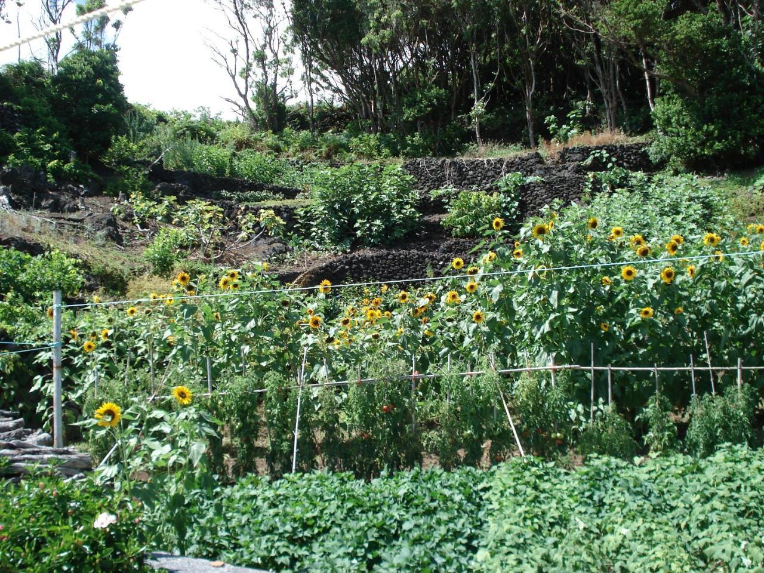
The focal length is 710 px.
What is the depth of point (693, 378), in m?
4.43
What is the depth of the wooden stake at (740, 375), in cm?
435.9
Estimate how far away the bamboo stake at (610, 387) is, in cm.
441.0
